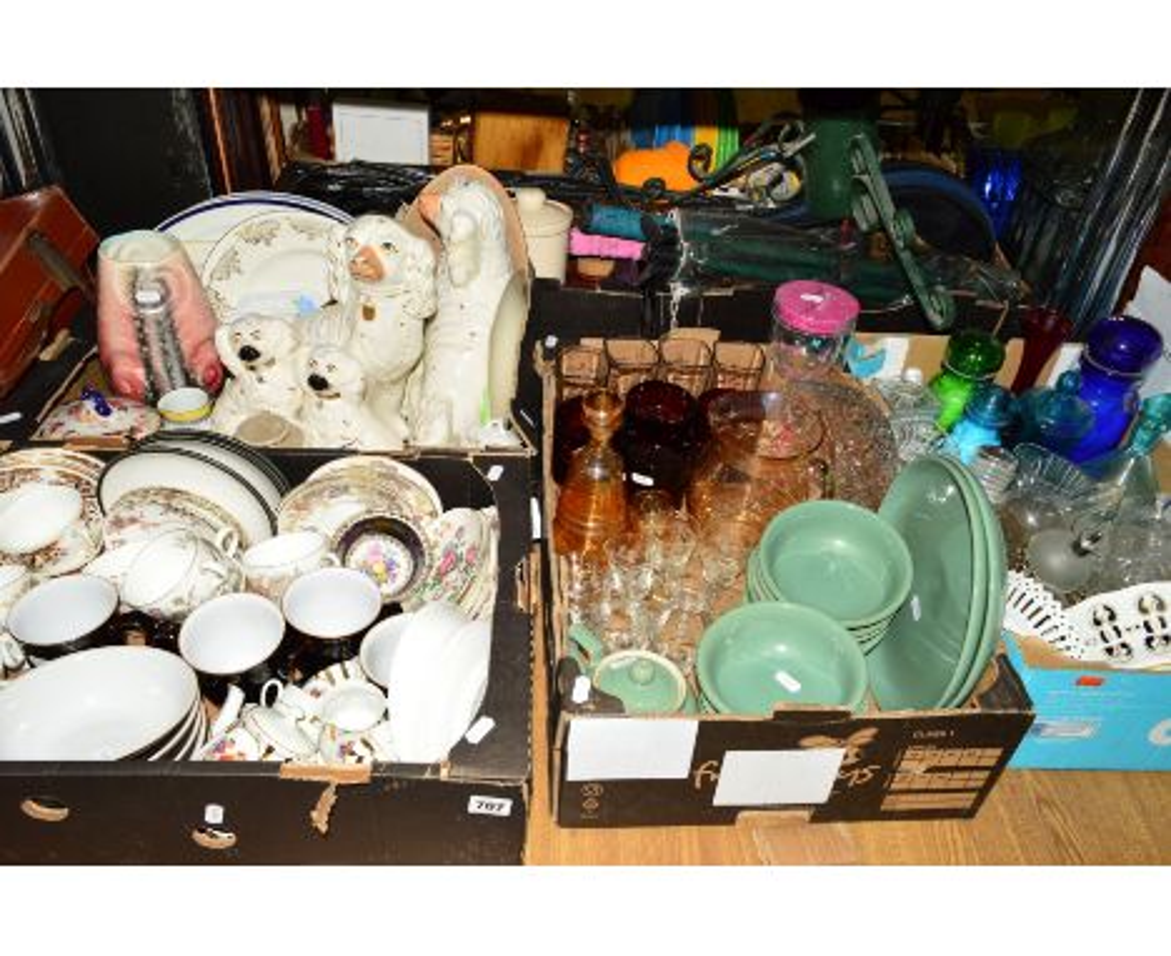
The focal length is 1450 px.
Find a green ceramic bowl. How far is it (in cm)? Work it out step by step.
Location: (779, 659)
Opposite edges: (696, 656), (864, 664)
Size in the image = √((864 - 696)² + (664 - 656)²) = 168 px
True size ≈ 15.8 cm
Depth = focal length × true size / size in the image = 1450 × 15.8 / 168 = 136.4 cm
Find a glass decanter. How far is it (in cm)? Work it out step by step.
Location: (594, 481)
Opposite edges: (581, 551), (609, 391)
Size in the image = √((609 - 581)² + (551 - 391)²) = 162 px
True size ≈ 16.8 cm
Depth = focal length × true size / size in the image = 1450 × 16.8 / 162 = 150.4 cm
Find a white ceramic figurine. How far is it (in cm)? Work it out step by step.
Location: (469, 316)
Opposite edges: (459, 444), (481, 178)
Size in the image = √((481 - 459)² + (444 - 178)²) = 267 px
True size ≈ 29.1 cm
Depth = focal length × true size / size in the image = 1450 × 29.1 / 267 = 158.0 cm
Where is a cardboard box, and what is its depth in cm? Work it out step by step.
Location: (769, 747)
Opposite edges: (554, 722), (999, 772)
Size in the image = √((999 - 554)² + (772 - 722)²) = 448 px
True size ≈ 40.5 cm
Depth = focal length × true size / size in the image = 1450 × 40.5 / 448 = 131.1 cm
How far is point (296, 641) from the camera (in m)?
1.344
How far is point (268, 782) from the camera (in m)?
1.213
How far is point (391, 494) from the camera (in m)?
1.461
